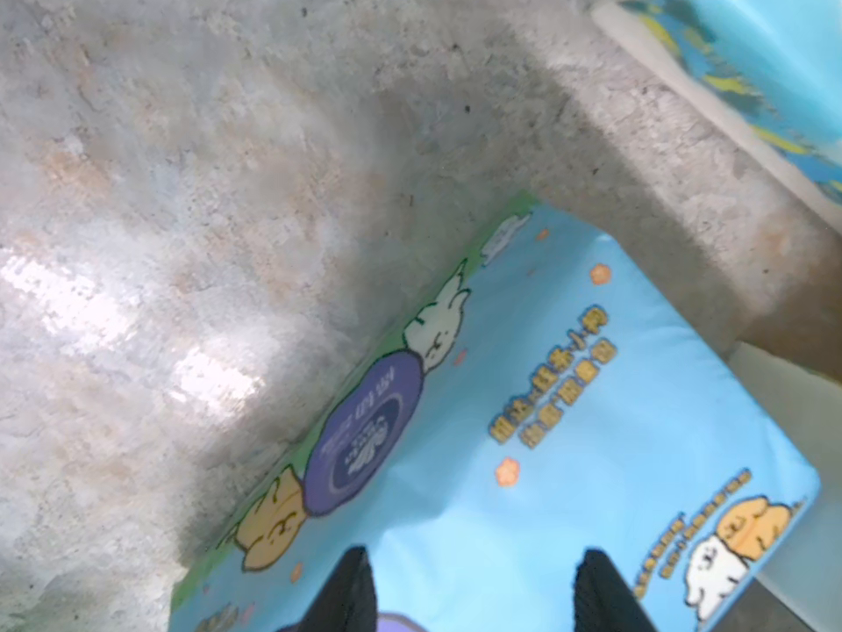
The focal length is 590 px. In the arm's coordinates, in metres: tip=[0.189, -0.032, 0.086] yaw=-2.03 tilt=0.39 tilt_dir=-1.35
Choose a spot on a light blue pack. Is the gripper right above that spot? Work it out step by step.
Light blue pack: at (539, 425)
Spot straight below the gripper: (440, 483)
Error right in the image ≈ 0.021 m
Error up in the image ≈ 0.009 m
Image right, in the arm's axes = (cos(yaw), sin(yaw)) = (cos(-2.03), sin(-2.03)) = (-0.443, -0.896)
Image up, in the arm's axes = (-sin(yaw), cos(yaw)) = (0.896, -0.443)
Move = error right × image right + error up × image up = 0.021 × (-0.443, -0.896) + 0.009 × (0.896, -0.443) = (-0.001, -0.023) m
Goal = tip + move = (0.189, -0.032) + (-0.001, -0.023) = (0.188, -0.055) m
Length of the move = √((-0.001)² + (-0.023)²) = 0.023 m
Lined up (within 0.02 m)? 0.023 ≥ 0.02, so no
